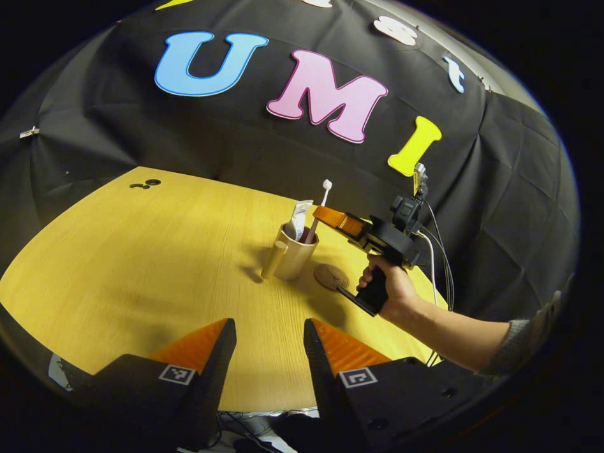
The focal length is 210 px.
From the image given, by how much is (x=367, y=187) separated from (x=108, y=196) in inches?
34.04

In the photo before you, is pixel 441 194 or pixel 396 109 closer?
pixel 396 109

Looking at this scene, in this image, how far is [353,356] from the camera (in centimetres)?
8.9

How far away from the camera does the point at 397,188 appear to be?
2.550 feet

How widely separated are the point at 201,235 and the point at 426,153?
88.1cm

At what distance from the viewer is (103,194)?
1.143 feet

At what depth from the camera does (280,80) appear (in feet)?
1.526

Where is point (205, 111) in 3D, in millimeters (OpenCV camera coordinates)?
(-278, -407, 483)

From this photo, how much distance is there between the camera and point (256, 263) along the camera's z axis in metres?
0.390

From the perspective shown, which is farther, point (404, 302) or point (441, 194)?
point (441, 194)

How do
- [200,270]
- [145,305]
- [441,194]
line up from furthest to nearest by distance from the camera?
1. [441,194]
2. [200,270]
3. [145,305]

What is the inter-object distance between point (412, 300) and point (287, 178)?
0.581 metres

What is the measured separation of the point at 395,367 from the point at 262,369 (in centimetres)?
22.6

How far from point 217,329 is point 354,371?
0.092m

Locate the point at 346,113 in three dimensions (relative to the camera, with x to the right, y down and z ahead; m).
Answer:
(0.158, -0.420, 0.566)

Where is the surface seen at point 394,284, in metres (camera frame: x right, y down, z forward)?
(0.138, 0.094, 0.267)

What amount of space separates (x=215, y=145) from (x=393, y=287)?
25.31 inches

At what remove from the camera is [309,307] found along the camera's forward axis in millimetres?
345

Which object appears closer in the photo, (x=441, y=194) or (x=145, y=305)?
(x=145, y=305)

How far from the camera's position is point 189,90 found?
1.355 ft

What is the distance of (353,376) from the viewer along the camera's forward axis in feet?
0.214

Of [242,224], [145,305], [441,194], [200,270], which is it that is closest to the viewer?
[145,305]

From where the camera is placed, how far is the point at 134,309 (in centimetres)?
19.1
